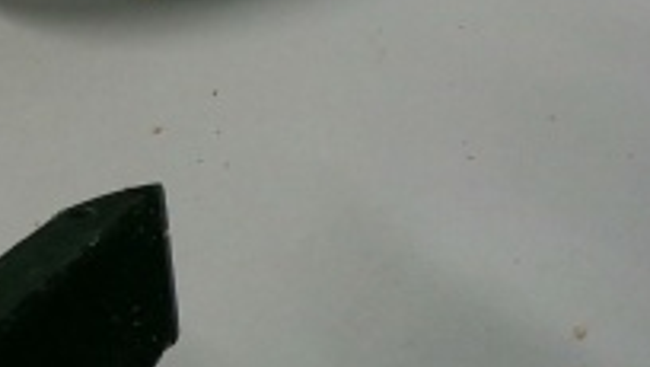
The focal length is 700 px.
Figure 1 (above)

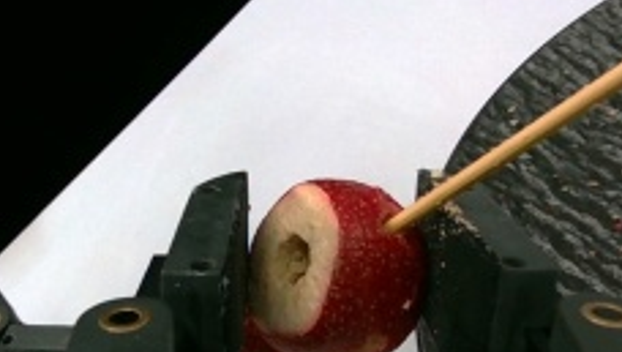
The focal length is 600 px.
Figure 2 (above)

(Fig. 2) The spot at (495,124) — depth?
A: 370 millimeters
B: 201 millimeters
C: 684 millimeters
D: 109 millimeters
B
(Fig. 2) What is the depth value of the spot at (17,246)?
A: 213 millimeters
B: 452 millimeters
B
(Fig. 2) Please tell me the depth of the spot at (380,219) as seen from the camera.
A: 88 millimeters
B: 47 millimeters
A
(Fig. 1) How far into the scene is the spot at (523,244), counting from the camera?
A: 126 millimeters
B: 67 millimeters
A
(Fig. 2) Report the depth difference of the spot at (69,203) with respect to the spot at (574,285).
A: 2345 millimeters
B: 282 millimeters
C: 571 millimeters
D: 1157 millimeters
B
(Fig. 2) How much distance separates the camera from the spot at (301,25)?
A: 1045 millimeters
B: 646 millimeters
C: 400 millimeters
C
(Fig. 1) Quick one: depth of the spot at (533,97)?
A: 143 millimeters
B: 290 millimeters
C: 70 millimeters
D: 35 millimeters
A
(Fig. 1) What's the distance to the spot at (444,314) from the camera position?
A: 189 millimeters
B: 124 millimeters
B
